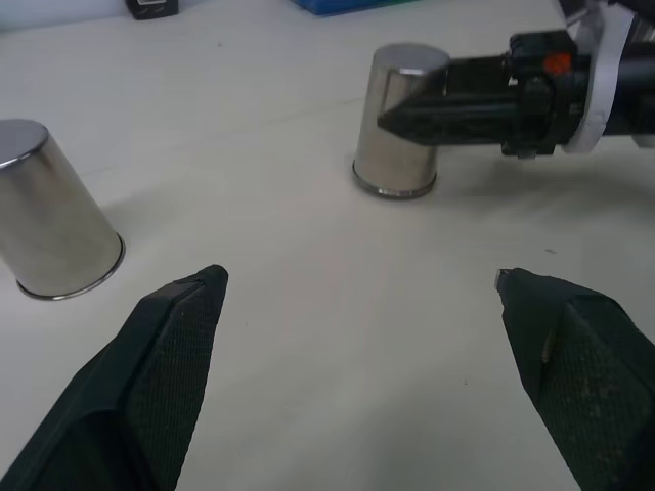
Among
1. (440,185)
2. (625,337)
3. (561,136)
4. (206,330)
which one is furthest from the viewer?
(440,185)

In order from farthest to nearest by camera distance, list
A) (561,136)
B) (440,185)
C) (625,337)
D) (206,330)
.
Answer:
(440,185) > (561,136) > (206,330) > (625,337)

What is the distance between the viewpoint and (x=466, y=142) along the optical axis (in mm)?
224

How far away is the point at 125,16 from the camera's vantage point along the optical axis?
565 millimetres

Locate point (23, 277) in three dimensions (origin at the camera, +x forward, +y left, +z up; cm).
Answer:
(21.4, 16.4, -1.7)

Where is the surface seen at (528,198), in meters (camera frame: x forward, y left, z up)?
(0.272, -0.137, 0.033)

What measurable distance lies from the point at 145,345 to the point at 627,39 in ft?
0.800

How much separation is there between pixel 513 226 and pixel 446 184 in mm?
55

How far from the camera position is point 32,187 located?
188 millimetres

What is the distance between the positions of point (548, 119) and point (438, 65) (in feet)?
0.217

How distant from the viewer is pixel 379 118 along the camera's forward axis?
0.787ft

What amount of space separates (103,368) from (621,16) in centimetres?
24.8

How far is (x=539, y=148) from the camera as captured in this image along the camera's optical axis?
0.724 ft

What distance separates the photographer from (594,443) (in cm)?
6.6

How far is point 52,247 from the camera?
0.206 meters

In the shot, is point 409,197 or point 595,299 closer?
point 595,299

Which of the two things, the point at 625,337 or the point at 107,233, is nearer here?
the point at 625,337

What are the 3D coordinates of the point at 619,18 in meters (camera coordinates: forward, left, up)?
(0.187, -0.137, 0.107)

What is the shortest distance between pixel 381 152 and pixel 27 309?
22.5cm

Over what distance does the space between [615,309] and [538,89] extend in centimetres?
16.6

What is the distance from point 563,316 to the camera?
2.89 inches

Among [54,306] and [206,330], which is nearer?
[206,330]

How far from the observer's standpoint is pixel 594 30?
0.644ft
